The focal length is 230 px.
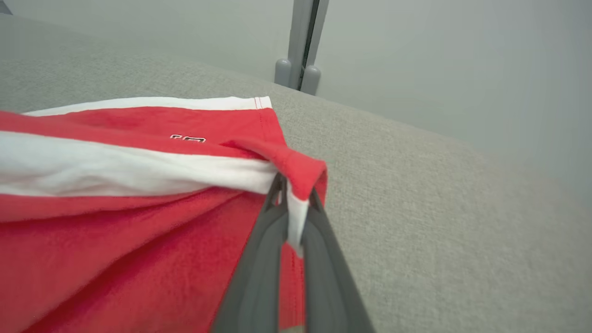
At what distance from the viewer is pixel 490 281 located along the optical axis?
0.164 meters

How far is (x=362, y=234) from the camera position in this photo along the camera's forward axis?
0.170m

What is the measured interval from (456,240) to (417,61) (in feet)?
1.329

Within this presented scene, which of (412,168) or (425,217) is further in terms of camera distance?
(412,168)

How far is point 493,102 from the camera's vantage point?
1.519 ft

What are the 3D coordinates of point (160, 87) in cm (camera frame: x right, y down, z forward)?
(-14.4, -8.1, 23.8)

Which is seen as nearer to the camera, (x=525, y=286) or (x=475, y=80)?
(x=525, y=286)

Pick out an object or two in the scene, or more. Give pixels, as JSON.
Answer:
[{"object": "lettering", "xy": [187, 138]}]

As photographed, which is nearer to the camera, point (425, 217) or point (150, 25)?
point (425, 217)

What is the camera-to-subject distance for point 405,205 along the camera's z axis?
19.3 centimetres

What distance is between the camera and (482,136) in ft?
1.719

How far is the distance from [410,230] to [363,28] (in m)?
0.420

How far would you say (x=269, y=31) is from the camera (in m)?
0.495

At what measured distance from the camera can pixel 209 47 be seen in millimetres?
565

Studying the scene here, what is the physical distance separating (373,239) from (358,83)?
450 mm

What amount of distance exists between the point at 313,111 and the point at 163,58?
0.206m

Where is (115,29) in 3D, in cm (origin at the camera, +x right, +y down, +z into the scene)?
(-49.8, -37.2, 60.3)

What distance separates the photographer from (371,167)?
0.699ft
